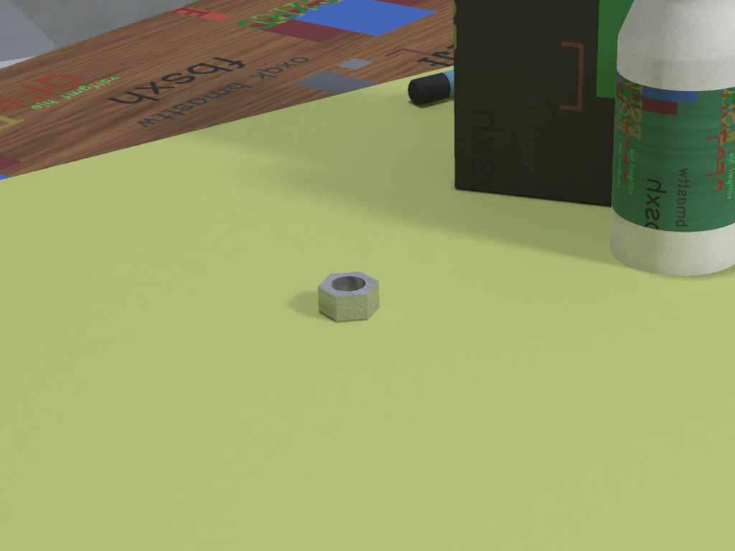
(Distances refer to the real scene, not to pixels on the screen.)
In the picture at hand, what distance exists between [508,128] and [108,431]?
19.5cm

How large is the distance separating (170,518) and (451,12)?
0.435 meters

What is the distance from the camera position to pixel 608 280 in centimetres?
49.9

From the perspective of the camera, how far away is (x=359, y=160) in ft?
1.961

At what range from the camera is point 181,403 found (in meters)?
0.438

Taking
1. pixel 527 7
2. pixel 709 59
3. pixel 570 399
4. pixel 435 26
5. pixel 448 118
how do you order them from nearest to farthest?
pixel 570 399 < pixel 709 59 < pixel 527 7 < pixel 448 118 < pixel 435 26

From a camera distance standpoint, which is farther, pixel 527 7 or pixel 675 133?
pixel 527 7

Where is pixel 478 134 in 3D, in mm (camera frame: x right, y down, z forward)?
(38, -49, 557)

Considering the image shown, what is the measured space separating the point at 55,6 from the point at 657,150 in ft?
9.253

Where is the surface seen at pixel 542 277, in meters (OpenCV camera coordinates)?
(0.055, 0.001, 0.503)

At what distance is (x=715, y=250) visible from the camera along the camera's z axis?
0.499 metres

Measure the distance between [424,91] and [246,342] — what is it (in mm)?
207

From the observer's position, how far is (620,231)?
0.508 metres

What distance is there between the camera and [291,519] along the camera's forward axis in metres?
0.386

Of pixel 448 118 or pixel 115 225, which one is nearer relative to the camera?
pixel 115 225

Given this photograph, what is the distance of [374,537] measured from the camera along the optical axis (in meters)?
0.378

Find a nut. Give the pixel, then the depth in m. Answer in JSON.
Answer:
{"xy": [348, 296], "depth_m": 0.476}

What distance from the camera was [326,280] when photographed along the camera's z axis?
1.594ft
